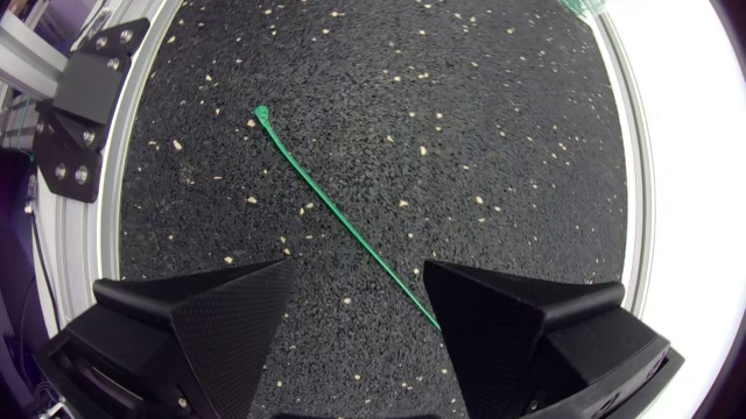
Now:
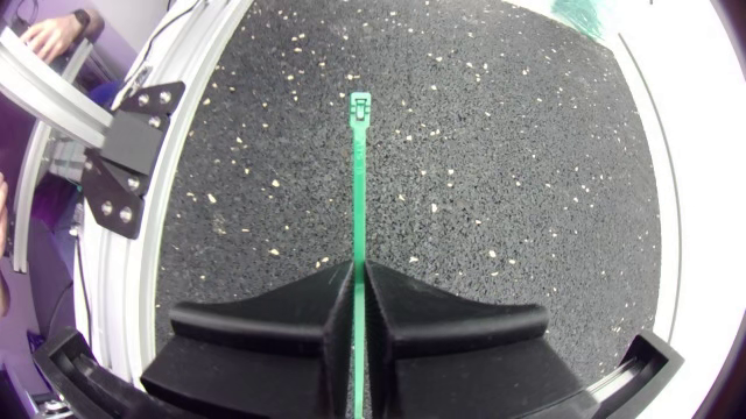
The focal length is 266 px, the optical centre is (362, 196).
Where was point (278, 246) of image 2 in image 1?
[255, 193]
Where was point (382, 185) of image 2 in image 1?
[370, 125]
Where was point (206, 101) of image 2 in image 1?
[171, 39]
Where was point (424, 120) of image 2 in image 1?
[413, 62]
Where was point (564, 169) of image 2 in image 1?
[544, 126]
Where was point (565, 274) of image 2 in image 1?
[545, 224]
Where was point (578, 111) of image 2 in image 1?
[558, 75]
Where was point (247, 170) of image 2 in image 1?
[218, 110]
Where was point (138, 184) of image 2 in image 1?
[94, 137]
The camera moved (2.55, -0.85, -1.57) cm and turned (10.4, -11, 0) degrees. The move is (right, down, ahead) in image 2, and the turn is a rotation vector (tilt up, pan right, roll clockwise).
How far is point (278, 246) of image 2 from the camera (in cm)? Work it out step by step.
In image 1: (255, 193)
Lens distortion: small
Corrected for the turn = (255, 193) rotated by (-10.4, 11, 0) degrees = (310, 241)
Shift in x = 310 - 278 = 32 px
Pixels from centre = 310 - 362 = -52 px
Depth = (focal length * move right - pixels from centre * move ahead) / shift = (266 * 2.55 - (-52) * (-1.57)) / 32 = (678.3 - 81.64) / 32 = 596.66 / 32 = 18.6 cm
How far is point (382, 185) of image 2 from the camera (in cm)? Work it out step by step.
In image 1: (370, 125)
Lens distortion: small
Corrected for the turn = (370, 125) rotated by (-10.4, 11, 0) degrees = (421, 174)
Shift in x = 421 - 382 = 39 px
Pixels from centre = 421 - 362 = 59 px
Depth = (focal length * move right - pixels from centre * move ahead) / shift = (266 * 2.55 - 59 * (-1.57)) / 39 = (678.3 - (-92.63)) / 39 = 770.93 / 39 = 19.8 cm
